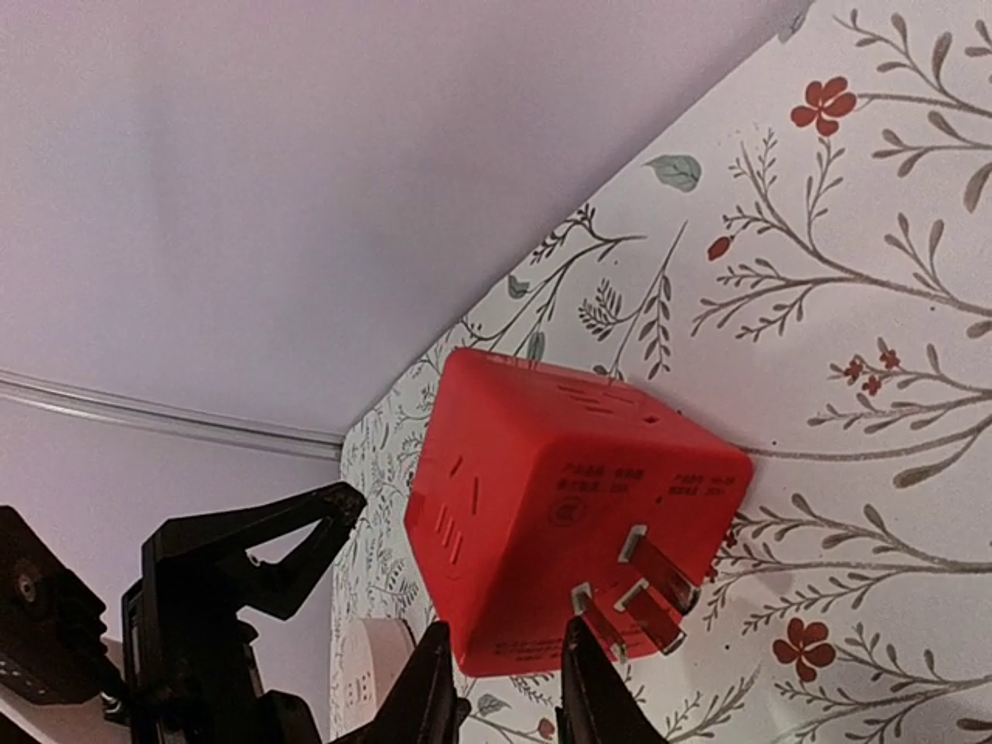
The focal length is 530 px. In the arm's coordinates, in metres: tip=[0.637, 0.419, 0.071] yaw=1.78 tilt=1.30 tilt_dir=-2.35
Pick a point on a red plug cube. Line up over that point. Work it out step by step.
Red plug cube: at (569, 496)
Going straight down, the gripper lands at: (518, 641)
Gap right in the image ≈ 0.020 m
Gap up in the image ≈ 0.024 m
Image right, in the arm's axes = (cos(yaw), sin(yaw)) = (cos(1.78), sin(1.78)) = (-0.208, 0.978)
Image up, in the arm's axes = (-sin(yaw), cos(yaw)) = (-0.978, -0.208)
Move = gap right · image right + gap up · image up = 0.020 · (-0.208, 0.978) + 0.024 · (-0.978, -0.208) = (-0.028, 0.015) m
Goal = tip + move = (0.637, 0.419) + (-0.028, 0.015) = (0.609, 0.434) m
Distance to move = √((-0.028)² + 0.015²) = 0.032 m
Lined up to begin with (within 0.02 m)? 0.032 ≥ 0.02, so no
